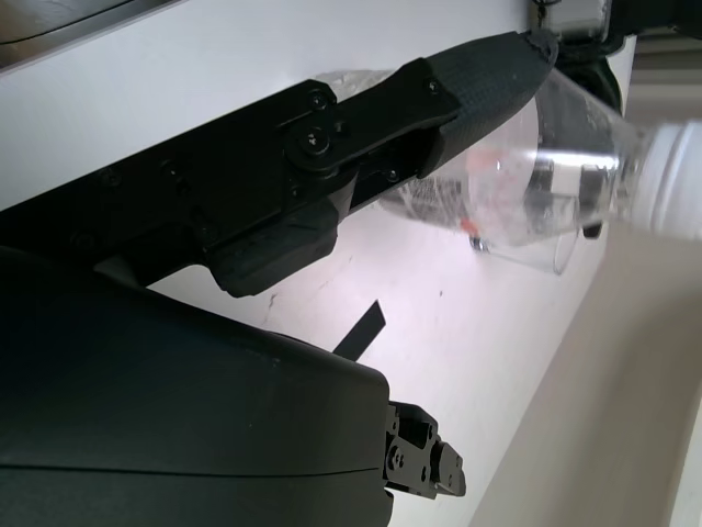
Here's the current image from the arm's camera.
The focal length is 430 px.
the spot at pixel (x=228, y=191) or the spot at pixel (x=90, y=499) in front: The spot at pixel (x=90, y=499)
camera distance the spot at pixel (x=569, y=56) minus the spot at pixel (x=74, y=233): 11.1 inches
the spot at pixel (x=110, y=197) depth from viewpoint: 2.5 inches
the spot at pixel (x=293, y=438) camera depth: 2.9 inches
